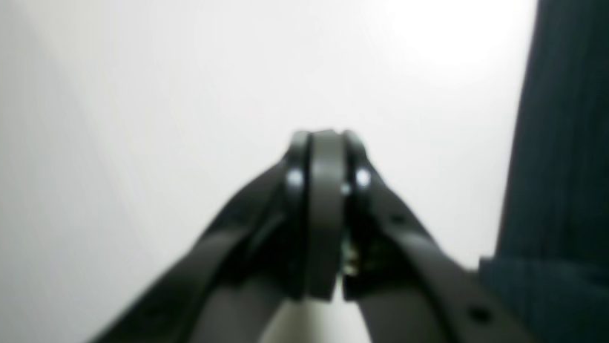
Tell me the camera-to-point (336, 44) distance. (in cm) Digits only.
17.6
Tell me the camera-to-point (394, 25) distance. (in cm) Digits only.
17.1
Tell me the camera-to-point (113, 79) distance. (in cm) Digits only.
20.4
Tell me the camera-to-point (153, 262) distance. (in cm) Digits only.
19.1
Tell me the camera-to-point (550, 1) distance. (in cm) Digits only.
15.6
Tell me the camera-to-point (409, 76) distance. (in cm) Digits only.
16.8
